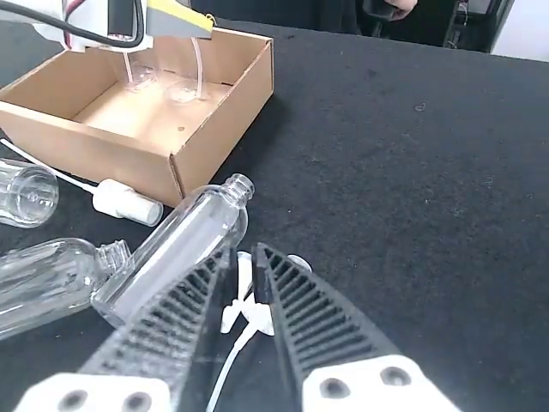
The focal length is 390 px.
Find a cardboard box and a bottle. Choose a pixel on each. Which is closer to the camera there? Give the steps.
Cardboard box: at (67, 112), depth ~ 29.9 cm
Bottle: at (208, 221), depth ~ 21.0 cm
Depths: 21.0 < 29.9
Closer to the camera: bottle
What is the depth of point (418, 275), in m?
0.211
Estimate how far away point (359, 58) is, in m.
0.348
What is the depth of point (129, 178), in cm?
23.8
